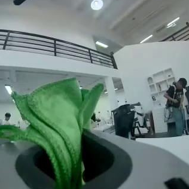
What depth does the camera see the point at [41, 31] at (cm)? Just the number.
226.2

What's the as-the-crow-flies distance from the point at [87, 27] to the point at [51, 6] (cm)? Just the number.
198.1

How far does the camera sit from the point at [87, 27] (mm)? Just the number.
3688

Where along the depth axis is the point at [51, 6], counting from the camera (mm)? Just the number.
2538

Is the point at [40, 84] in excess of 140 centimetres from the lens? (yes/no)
Yes

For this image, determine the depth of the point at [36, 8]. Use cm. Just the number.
214.9

